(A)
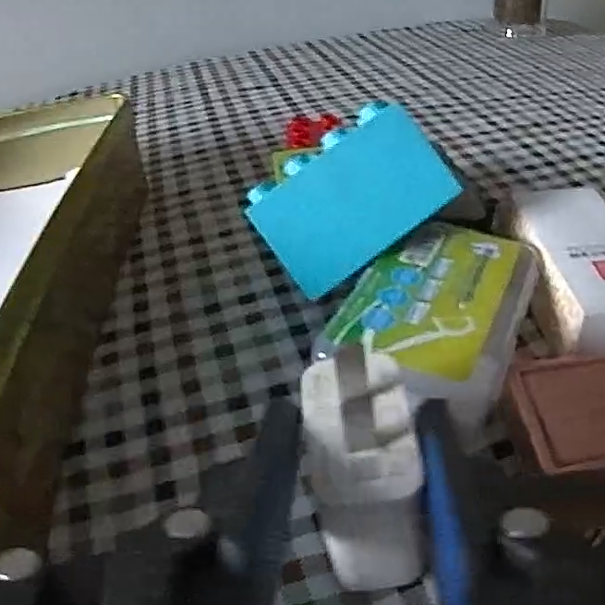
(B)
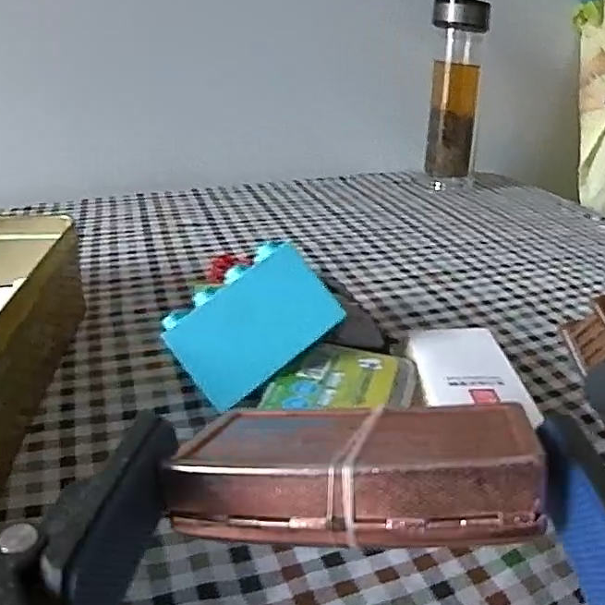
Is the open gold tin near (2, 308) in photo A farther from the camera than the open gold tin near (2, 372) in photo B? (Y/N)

N

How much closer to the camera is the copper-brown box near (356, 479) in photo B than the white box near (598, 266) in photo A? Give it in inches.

3.5 in

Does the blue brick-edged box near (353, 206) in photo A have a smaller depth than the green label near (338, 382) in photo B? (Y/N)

Y

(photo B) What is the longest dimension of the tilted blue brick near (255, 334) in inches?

2.5 in

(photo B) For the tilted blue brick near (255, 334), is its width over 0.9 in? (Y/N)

Y

